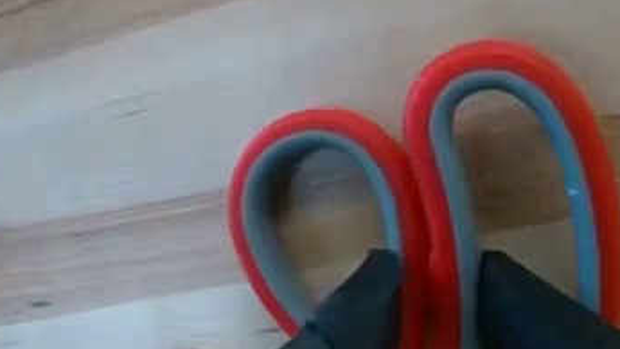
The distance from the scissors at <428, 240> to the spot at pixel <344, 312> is 29 millimeters.
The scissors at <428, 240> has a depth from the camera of 102 millimeters.
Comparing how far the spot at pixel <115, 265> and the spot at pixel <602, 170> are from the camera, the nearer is the spot at pixel <602, 170>.
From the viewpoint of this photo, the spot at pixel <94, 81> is 135 millimeters away.
